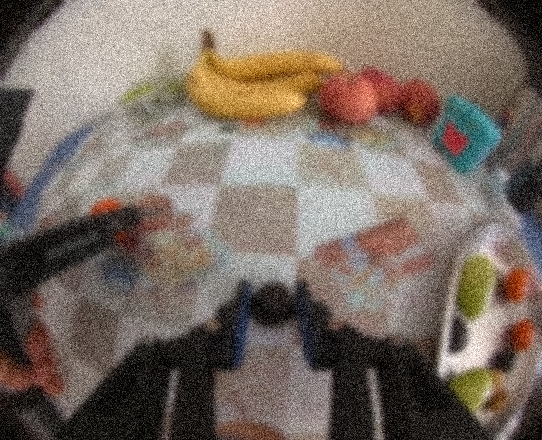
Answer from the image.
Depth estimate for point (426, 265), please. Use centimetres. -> About 13.0 centimetres.
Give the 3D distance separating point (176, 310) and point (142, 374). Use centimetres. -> About 8.2 centimetres.
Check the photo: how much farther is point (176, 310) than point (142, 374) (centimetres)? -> About 7.9 centimetres.
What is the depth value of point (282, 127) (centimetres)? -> About 21.1 centimetres.
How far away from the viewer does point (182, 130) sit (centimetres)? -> About 22.5 centimetres.
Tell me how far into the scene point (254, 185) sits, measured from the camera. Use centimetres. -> About 17.0 centimetres.
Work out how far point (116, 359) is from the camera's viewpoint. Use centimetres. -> About 10.3 centimetres.
